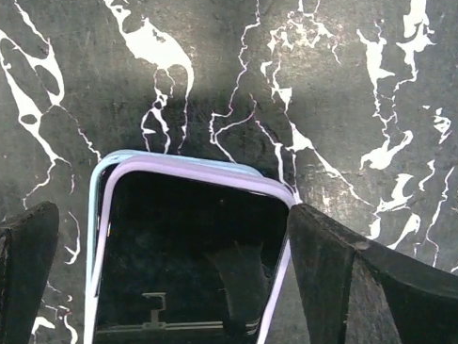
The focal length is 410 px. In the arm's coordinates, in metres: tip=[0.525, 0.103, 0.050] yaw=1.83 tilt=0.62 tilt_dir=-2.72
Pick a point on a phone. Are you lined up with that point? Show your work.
Phone: pixel (191, 262)
Where the gripper would land, going straight down: (178, 196)
Offset right in the picture ≈ 0.005 m
Offset up in the picture ≈ -0.030 m
Picture right, in the arm's axes = (cos(yaw), sin(yaw)) = (cos(1.83), sin(1.83)) = (-0.256, 0.967)
Picture up, in the arm's axes = (-sin(yaw), cos(yaw)) = (-0.967, -0.256)
Move = offset right × picture right + offset up × picture up = 0.005 × (-0.256, 0.967) + (-0.030) × (-0.967, -0.256) = (0.028, 0.013) m
Goal = tip + move = (0.525, 0.103) + (0.028, 0.013) = (0.553, 0.116) m
Distance to move = √(0.028² + 0.013²) = 0.031 m
Lined up (within 0.02 m)? 0.031 ≥ 0.02, so no
